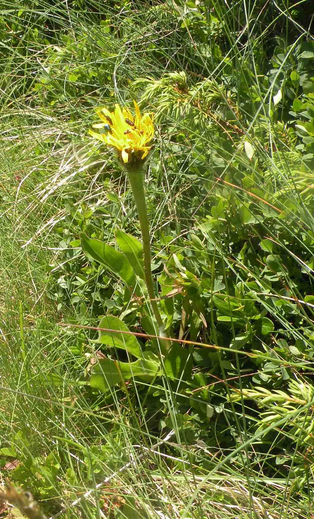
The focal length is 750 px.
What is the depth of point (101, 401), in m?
0.67
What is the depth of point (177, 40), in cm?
85.3
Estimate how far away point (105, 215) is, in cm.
81.1
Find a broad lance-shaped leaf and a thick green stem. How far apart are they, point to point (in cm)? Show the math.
Broad lance-shaped leaf: at (121, 372), depth ≈ 65.6 cm
Thick green stem: at (146, 239), depth ≈ 60.7 cm
Offset in the image plane ≈ 11.7 cm
Depth offset = 65.6 − 60.7 = 4.9 cm
Distance = √(offset in the image plane² + depth offset²) = √(11.7² + 4.9²) = 12.7 cm
